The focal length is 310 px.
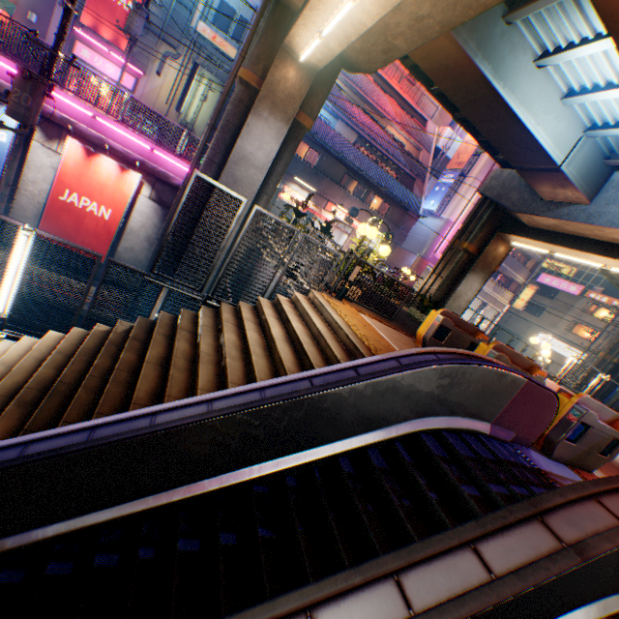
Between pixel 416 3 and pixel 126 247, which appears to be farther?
pixel 126 247

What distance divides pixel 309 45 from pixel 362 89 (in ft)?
69.8

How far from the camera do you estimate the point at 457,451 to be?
3.81 meters

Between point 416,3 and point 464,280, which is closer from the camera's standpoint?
point 416,3

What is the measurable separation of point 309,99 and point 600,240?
43.8 feet

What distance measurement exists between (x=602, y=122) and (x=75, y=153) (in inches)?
765

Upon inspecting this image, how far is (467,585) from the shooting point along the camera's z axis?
1.84 metres

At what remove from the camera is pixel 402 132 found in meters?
29.9

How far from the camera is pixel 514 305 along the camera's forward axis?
3800cm

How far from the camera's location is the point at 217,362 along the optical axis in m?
5.27

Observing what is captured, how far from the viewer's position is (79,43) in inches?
818

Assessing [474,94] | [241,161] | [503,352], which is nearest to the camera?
[503,352]

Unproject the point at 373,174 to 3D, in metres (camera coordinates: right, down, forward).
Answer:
(5.63, -11.82, 27.11)

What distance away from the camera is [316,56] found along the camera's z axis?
34.5ft

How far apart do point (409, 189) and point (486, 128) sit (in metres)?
20.8

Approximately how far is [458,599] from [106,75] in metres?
31.0

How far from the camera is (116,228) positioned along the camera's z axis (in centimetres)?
1379

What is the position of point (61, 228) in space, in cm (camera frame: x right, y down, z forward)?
(-1060, -345, 1322)

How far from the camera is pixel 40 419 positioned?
4.16m

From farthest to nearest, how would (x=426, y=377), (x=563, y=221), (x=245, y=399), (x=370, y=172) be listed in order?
(x=370, y=172) > (x=563, y=221) > (x=426, y=377) > (x=245, y=399)

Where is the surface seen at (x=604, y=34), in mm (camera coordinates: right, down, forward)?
(7552, -7033, 7910)

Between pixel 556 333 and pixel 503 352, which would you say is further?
pixel 556 333

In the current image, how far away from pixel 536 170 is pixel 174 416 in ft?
50.8
